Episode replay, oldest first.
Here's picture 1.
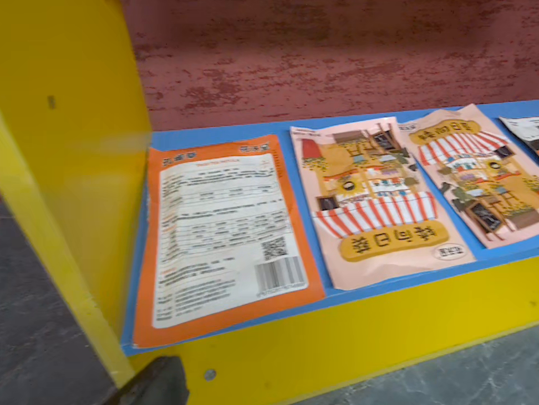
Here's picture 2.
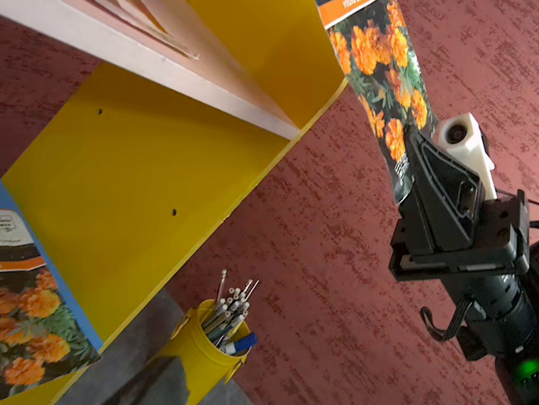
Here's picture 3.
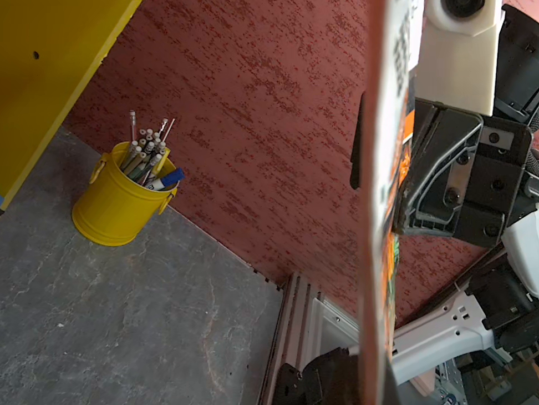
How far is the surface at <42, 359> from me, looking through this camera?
Maybe 48.7 cm.

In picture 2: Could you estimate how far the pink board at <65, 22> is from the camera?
It's roughly 13.7 cm from the lens.

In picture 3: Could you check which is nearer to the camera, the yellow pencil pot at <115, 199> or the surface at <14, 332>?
The surface at <14, 332>, by the look of it.

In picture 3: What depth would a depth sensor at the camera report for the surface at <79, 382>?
Its depth is about 49.3 cm.

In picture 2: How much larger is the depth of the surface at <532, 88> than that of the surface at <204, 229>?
The gap is 18.2 cm.

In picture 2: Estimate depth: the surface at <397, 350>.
66.7 cm.

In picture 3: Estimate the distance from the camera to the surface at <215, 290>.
Roughly 69.3 cm from the viewpoint.

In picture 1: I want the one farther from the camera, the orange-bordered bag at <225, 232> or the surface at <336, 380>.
That would be the surface at <336, 380>.

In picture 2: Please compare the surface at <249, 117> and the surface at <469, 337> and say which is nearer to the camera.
It looks like the surface at <249, 117> is nearer.

